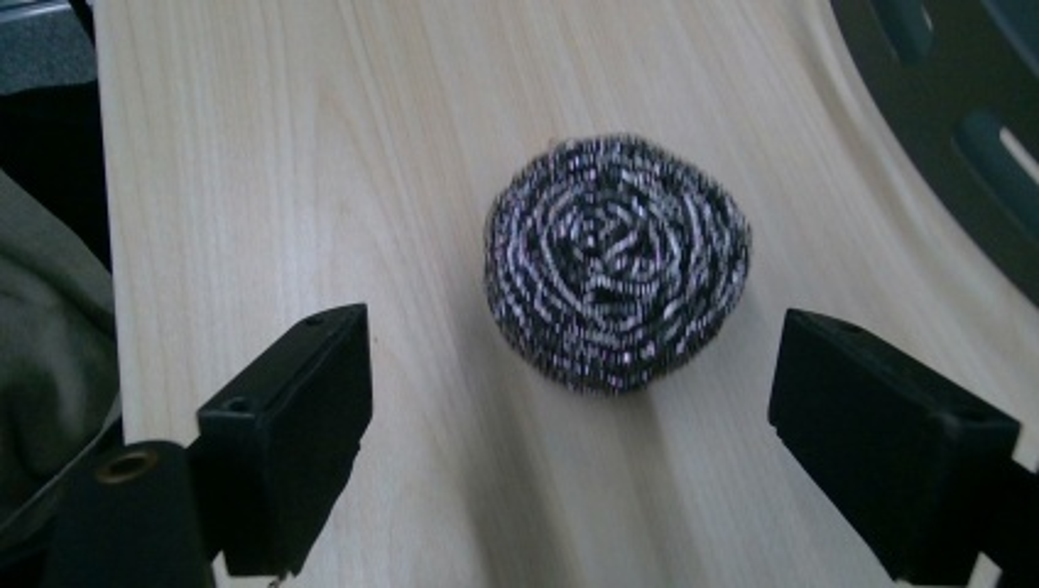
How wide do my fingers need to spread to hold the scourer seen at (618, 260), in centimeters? 5.5 centimeters or so.
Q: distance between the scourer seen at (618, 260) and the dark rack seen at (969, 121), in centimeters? Around 10.9 centimeters.
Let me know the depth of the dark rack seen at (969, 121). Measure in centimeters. Roughly 13.9 centimeters from the viewpoint.
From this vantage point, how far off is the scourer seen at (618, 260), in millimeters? I'd say 110 millimeters.
